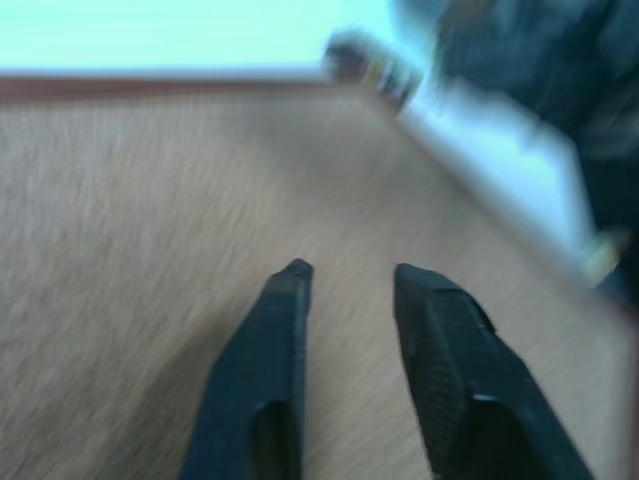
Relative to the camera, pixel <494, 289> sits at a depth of 22.7 centimetres.
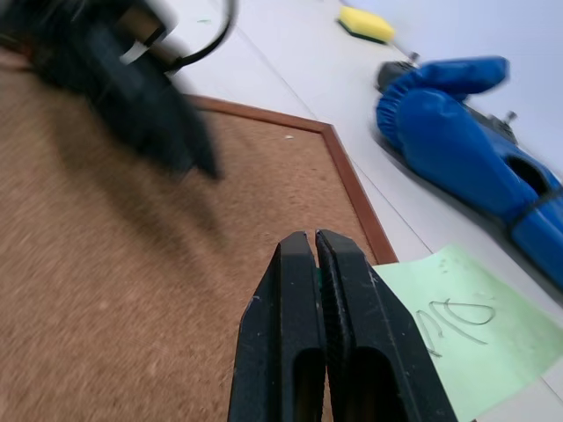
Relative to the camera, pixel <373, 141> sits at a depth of 38.0 centimetres.
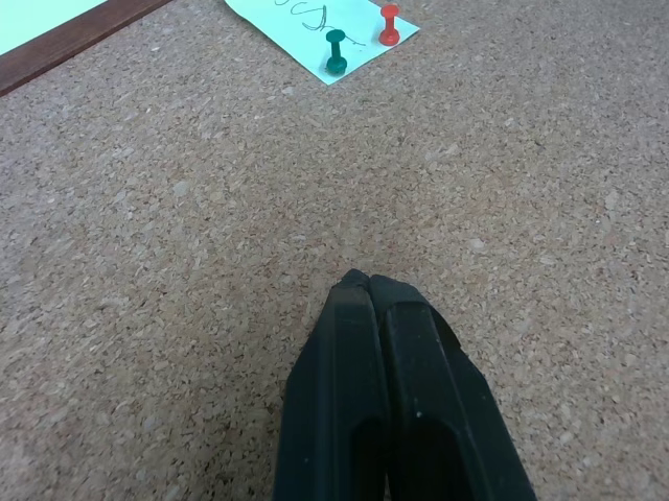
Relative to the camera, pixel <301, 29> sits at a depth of 17.0 centimetres.
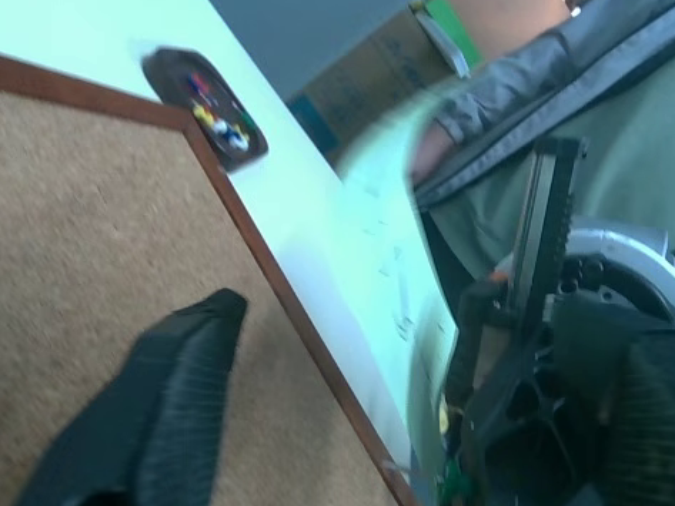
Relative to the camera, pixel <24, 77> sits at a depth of 22.7 centimetres.
